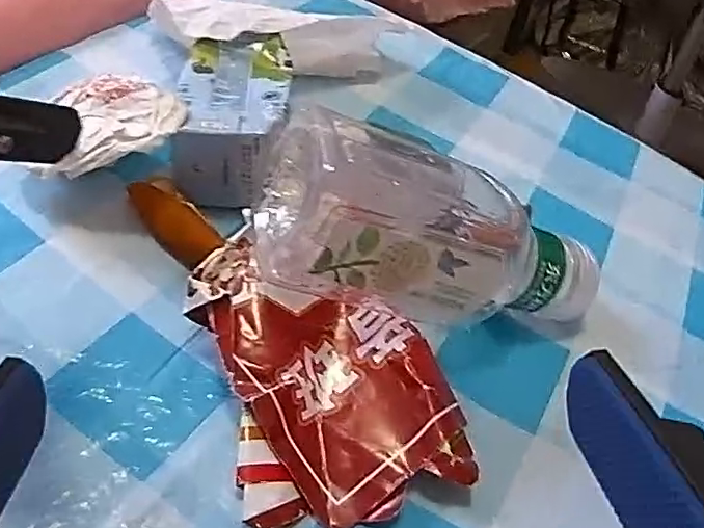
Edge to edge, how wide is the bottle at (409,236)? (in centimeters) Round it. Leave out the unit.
6
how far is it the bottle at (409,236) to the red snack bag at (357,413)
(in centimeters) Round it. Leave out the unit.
7
